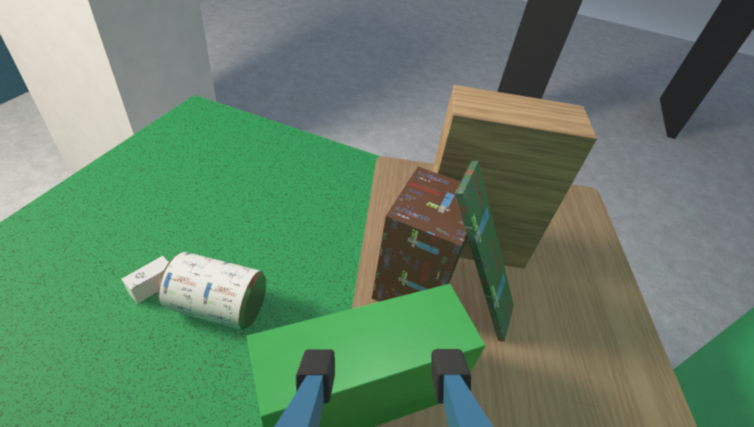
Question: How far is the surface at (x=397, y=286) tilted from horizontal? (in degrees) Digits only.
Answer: 90

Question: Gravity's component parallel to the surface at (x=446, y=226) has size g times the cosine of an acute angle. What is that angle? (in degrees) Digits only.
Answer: 90

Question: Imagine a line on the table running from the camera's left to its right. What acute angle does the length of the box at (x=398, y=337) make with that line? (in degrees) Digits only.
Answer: 20

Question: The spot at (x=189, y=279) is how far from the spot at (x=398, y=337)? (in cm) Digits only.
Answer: 26.3

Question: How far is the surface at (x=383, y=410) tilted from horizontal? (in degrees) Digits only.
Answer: 90

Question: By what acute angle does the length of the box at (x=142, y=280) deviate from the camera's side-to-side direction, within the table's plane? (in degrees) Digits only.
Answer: 49

